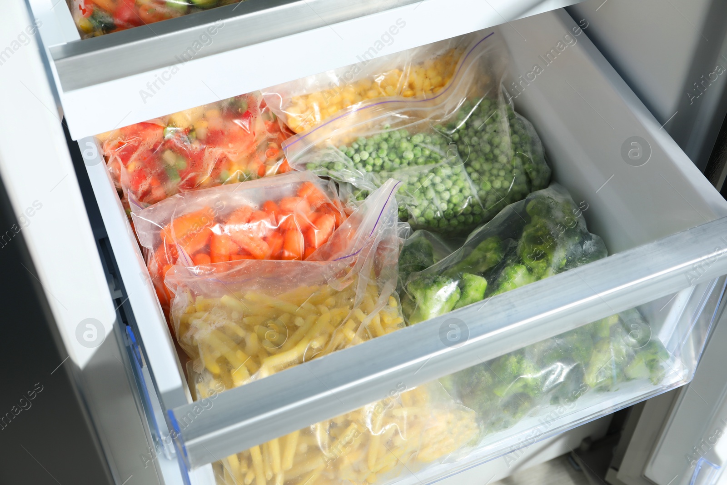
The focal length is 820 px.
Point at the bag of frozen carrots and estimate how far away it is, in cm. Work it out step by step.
Location: (238, 224)
Opposite edges: (141, 243), (340, 203)
Size in the image = sqrt((340 - 141)^2 + (243 - 203)^2) = 203 px
Physical size ≈ 16.0 cm
Distance = focal length * physical size / size in the image = 820 * 16.0 / 203 = 64.6 cm
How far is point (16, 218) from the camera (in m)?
0.427
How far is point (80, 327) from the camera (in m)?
0.474
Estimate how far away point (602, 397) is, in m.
0.600
